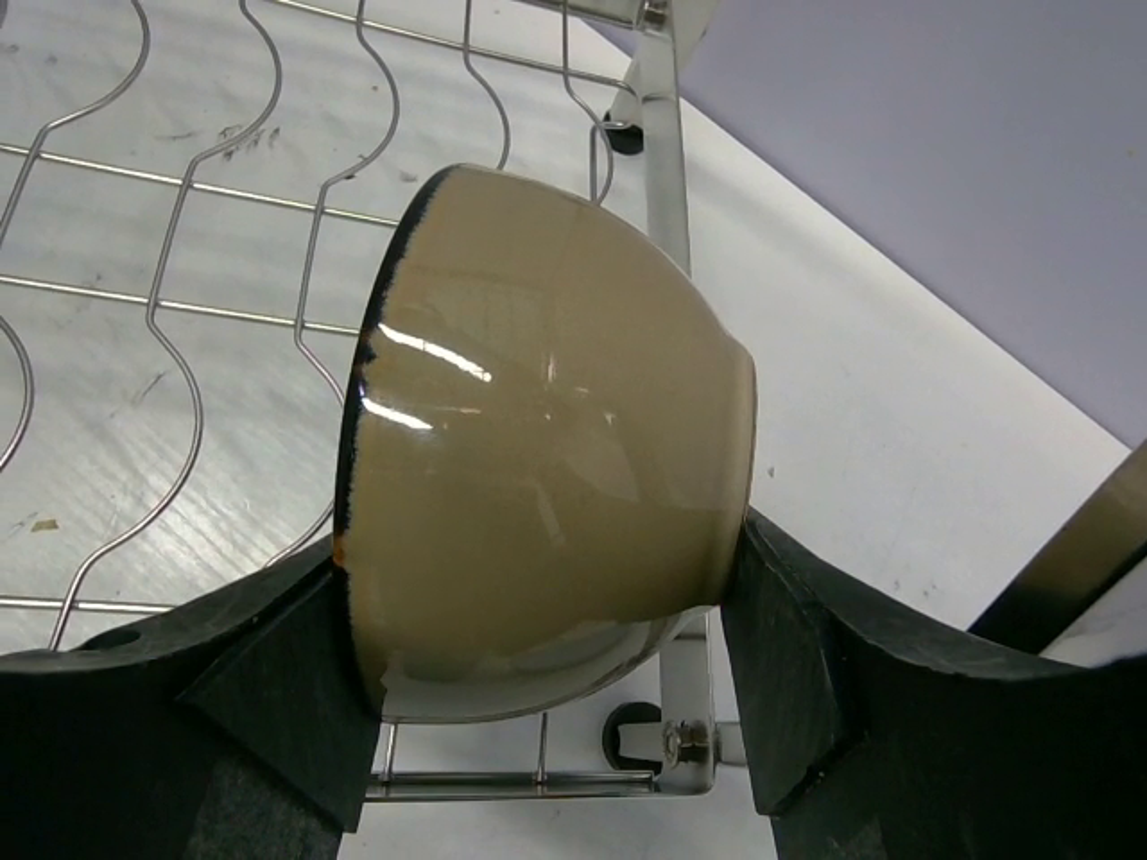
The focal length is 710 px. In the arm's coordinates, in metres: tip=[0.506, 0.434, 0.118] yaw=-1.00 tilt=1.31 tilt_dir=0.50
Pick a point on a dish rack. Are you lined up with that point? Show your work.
Dish rack: at (212, 162)
Spot straight below the gripper: (562, 514)
Offset right in the picture ≈ -0.118 m
Offset up in the picture ≈ 0.157 m
Picture right, in the arm's axes = (cos(yaw), sin(yaw)) = (cos(-1.00), sin(-1.00)) = (0.540, -0.841)
Picture up, in the arm's axes = (-sin(yaw), cos(yaw)) = (0.841, 0.540)
Move = offset right × picture right + offset up × picture up = -0.118 × (0.540, -0.841) + 0.157 × (0.841, 0.540) = (0.068, 0.184) m
Goal = tip + move = (0.506, 0.434) + (0.068, 0.184) = (0.574, 0.618) m
Distance to move = √(0.068² + 0.184²) = 0.196 m
Lined up (within 0.02 m)? 0.196 ≥ 0.02, so no
